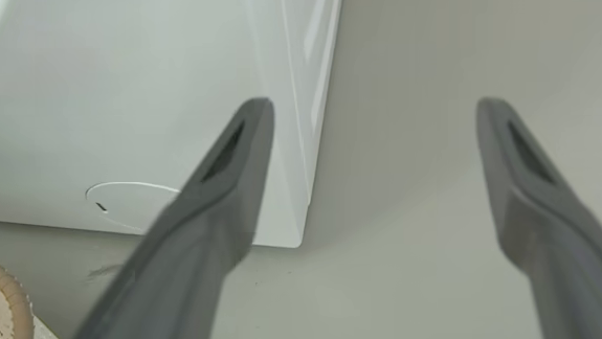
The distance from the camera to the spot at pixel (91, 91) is 32 centimetres.
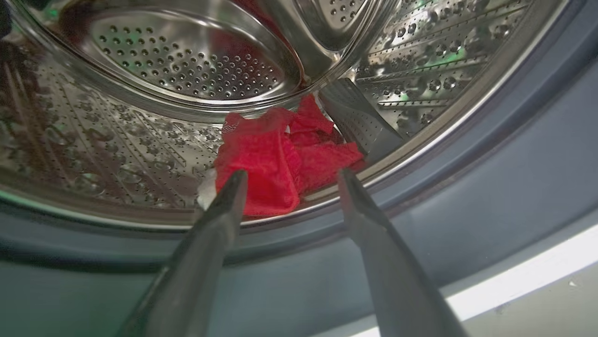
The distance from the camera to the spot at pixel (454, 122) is 18 centimetres.
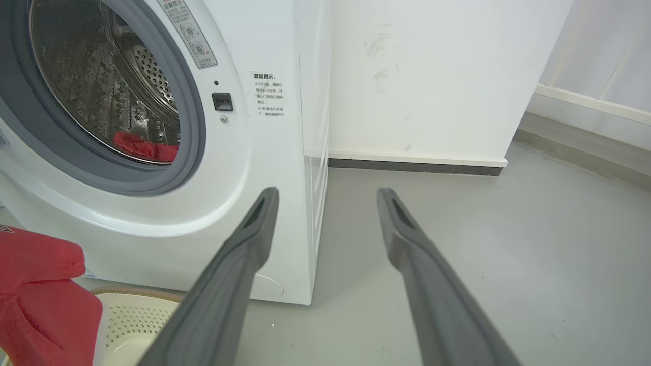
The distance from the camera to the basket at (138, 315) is 49 centimetres.
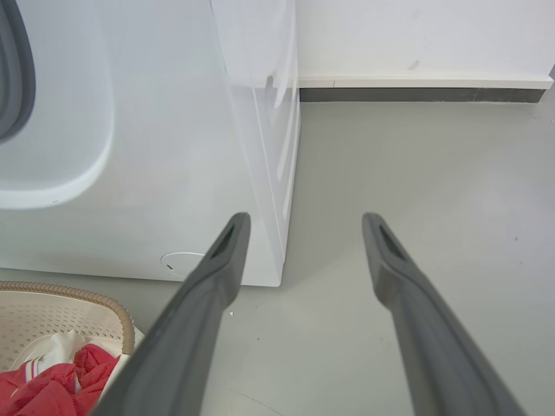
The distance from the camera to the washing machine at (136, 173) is 28 centimetres.
